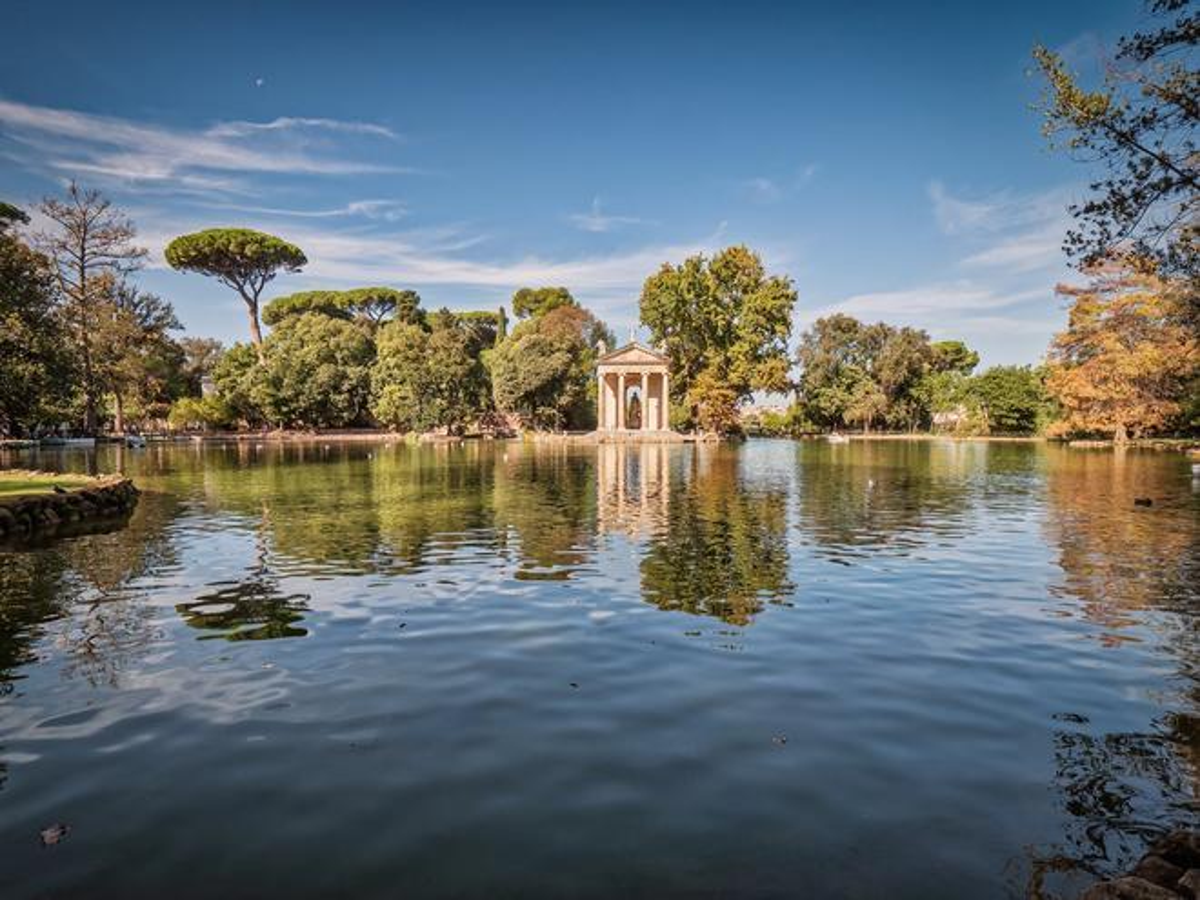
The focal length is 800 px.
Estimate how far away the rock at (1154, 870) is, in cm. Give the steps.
Edge pixels: (1138, 862), (1180, 878)
Real size ≈ 26.5 cm
Size in pixels = sqrt((1180 - 1138)^2 + (878 - 862)^2) = 45 px
Depth = focal length * real size / size in pixels = 800 * 26.5 / 45 = 471.1 cm
